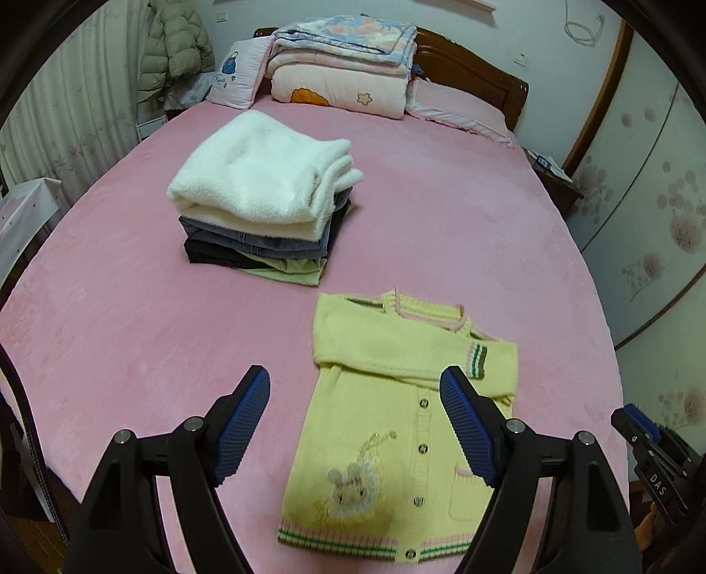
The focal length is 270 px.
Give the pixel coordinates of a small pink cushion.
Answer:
(235, 72)

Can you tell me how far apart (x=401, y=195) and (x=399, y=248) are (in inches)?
7.81

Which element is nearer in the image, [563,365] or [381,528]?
[381,528]

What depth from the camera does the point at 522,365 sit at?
0.409 metres

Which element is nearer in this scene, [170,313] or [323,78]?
[170,313]

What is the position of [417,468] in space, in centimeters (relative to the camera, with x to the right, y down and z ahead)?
(8.4, 21.7, 29.2)

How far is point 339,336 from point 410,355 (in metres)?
0.108

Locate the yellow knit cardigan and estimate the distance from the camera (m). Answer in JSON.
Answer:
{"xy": [396, 424], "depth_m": 0.330}

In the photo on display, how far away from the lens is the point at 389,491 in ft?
0.884

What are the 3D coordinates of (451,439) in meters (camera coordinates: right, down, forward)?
(0.138, 0.195, 0.324)

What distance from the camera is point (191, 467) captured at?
5.5cm

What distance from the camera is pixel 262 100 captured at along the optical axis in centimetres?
100.4

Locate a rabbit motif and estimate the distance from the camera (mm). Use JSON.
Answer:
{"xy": [348, 485], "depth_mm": 268}

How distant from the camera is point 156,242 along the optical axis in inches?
17.63

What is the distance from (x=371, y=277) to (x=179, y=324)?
33.3cm

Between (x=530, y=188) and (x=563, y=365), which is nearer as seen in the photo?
(x=563, y=365)

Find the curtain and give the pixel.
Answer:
[65, 115]

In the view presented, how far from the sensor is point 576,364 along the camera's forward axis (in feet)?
1.392

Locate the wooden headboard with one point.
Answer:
[477,75]

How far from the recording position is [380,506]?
0.838ft

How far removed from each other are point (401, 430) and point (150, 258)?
0.535m

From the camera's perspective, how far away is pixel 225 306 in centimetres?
39.5

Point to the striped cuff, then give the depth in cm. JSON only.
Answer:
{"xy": [478, 355], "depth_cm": 40.9}
